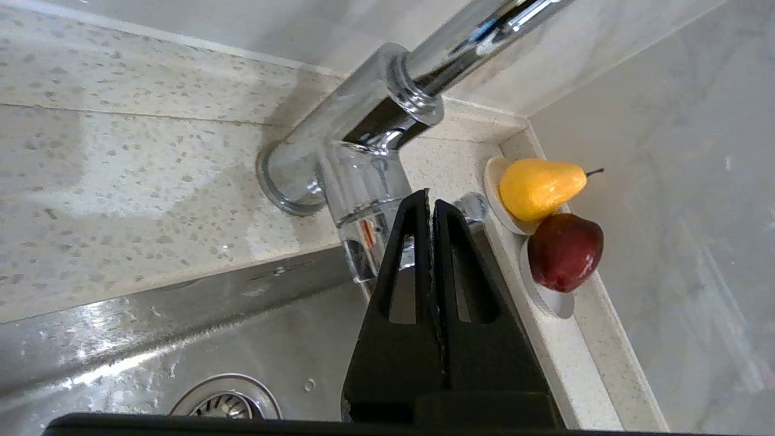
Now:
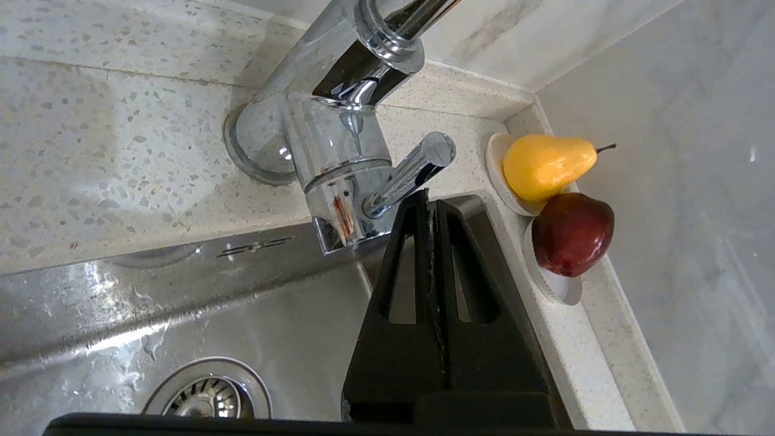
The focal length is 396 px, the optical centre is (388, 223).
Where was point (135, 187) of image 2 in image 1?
[186, 223]
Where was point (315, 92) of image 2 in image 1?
[345, 138]
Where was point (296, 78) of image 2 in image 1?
[329, 126]
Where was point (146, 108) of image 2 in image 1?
[192, 150]
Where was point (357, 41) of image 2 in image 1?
[388, 98]
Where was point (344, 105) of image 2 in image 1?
[372, 151]
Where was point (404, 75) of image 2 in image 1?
[426, 126]
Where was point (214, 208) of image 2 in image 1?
[251, 239]
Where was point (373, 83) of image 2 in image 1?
[399, 133]
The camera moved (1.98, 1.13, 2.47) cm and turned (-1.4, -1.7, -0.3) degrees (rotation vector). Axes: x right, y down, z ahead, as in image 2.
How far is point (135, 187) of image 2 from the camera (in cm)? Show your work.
Match in image 1: (186, 223)
Lens distortion: small
Without the rotation = (186, 223) rotated by (1.4, 1.7, 0.3) degrees = (201, 212)
Shift in x = 201 - 135 = 66 px
Pixels from centre = 201 - 388 = -187 px
Depth = (focal length * move right - pixels from centre * move ahead) / shift = (396 * 1.98 - (-187) * 2.47) / 66 = (784.08 - (-461.89)) / 66 = 1245.97 / 66 = 18.9 cm
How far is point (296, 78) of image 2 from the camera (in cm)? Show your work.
Match in image 1: (329, 126)
Lens distortion: small
Without the rotation = (329, 126) rotated by (1.4, 1.7, 0.3) degrees = (341, 116)
Shift in x = 341 - 296 = 45 px
Pixels from centre = 341 - 388 = -47 px
Depth = (focal length * move right - pixels from centre * move ahead) / shift = (396 * 1.98 - (-47) * 2.47) / 45 = (784.08 - (-116.09)) / 45 = 900.17 / 45 = 20.0 cm
